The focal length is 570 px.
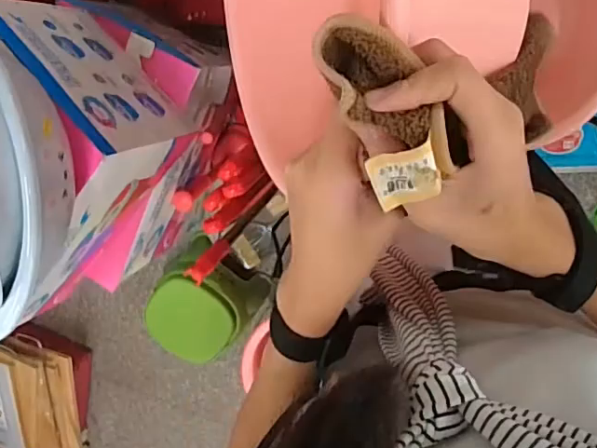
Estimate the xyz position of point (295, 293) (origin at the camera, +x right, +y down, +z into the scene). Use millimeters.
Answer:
(-1, 42, 346)

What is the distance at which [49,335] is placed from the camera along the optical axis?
1.550 metres

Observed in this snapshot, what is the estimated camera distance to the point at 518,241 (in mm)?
281

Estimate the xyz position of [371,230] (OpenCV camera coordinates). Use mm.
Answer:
(41, 4, 322)

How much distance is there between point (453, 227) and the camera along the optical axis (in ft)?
0.908

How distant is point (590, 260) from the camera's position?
0.962 ft

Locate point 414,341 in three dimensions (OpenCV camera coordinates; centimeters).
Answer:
(6.7, 7.0, 32.6)

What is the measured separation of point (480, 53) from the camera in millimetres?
332

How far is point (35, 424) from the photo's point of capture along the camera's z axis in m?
1.492

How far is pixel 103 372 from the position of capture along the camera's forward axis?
1761 mm

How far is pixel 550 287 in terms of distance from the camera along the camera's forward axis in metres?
0.302

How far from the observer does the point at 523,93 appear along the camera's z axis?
34.0 centimetres
